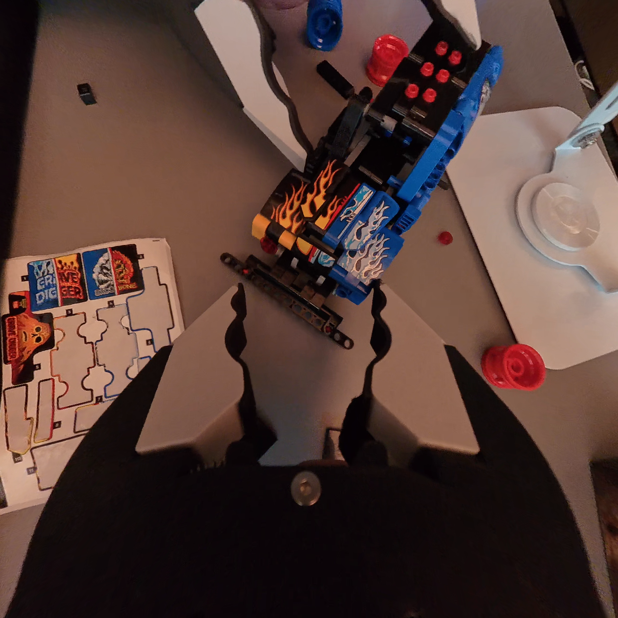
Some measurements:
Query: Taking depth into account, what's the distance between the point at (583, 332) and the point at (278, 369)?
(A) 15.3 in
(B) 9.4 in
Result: (B)
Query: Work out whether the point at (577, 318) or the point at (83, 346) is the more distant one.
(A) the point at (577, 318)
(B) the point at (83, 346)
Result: (A)
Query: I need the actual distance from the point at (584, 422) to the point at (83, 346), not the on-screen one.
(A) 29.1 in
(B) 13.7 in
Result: (B)
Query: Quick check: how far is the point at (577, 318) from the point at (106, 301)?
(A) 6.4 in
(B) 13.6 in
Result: (B)
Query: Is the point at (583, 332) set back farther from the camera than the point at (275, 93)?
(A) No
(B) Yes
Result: (B)
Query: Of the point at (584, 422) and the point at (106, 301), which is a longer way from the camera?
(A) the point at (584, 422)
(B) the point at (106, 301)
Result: (A)
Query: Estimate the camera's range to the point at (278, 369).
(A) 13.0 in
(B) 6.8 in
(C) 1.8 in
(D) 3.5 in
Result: (B)
